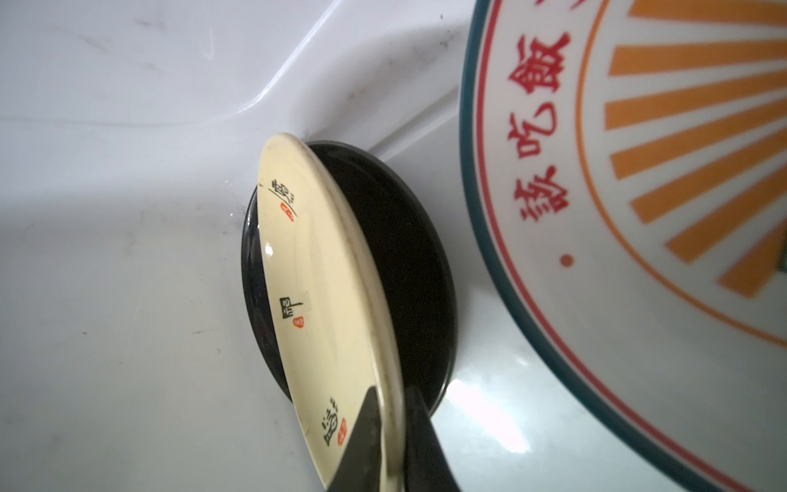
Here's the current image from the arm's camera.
Operator: If someone crossed the orange sunburst at pixel (687,187) over to the gripper's opposite side, would it move right or left as seen by the camera?
Robot: left
Operator: Which edge of the photo, right or left, is the orange sunburst at pixel (687,187) farther from?
Robot: left
